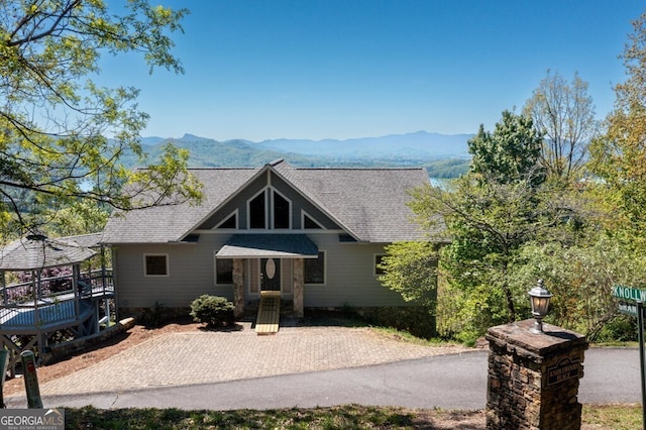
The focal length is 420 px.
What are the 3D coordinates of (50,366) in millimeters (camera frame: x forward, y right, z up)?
(14766, -9463, -5284)

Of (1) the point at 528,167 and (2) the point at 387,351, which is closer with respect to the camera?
(2) the point at 387,351

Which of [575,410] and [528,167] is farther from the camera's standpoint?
[528,167]

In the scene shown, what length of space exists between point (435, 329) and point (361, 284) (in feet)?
12.6

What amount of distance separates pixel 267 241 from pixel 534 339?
531 inches

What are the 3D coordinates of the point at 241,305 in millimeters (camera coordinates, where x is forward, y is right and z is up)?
(18625, -3565, -3964)

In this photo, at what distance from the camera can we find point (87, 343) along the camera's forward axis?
16.4m

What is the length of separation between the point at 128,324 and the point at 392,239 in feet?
39.4

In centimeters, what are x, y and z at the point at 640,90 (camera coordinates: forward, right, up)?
(1474, 1103, 433)

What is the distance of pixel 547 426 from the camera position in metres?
6.30

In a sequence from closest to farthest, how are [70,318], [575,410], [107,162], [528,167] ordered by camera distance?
[575,410] < [107,162] < [70,318] < [528,167]

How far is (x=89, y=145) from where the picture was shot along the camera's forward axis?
853 cm

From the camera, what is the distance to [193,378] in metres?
12.3

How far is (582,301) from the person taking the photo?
11680 millimetres

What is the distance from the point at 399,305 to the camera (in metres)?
19.4

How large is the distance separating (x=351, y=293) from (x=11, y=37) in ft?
50.0

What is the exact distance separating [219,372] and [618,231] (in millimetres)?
15513

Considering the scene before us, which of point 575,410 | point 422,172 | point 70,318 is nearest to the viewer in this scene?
point 575,410

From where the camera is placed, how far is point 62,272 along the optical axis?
23.0 m

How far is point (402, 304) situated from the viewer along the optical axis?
19.4m

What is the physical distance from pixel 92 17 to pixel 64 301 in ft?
38.7

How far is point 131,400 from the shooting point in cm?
1016

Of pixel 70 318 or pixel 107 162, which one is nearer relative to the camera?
pixel 107 162
